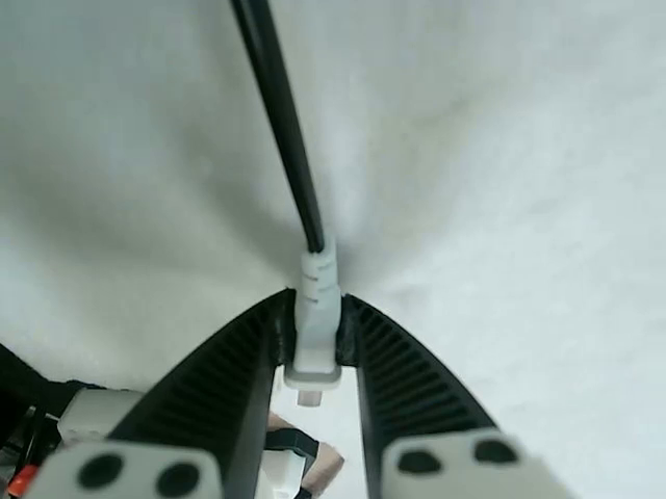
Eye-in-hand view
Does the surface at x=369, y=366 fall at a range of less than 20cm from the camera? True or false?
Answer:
true
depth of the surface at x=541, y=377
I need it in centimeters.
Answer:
13.8cm
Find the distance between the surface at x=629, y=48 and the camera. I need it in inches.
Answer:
3.0in
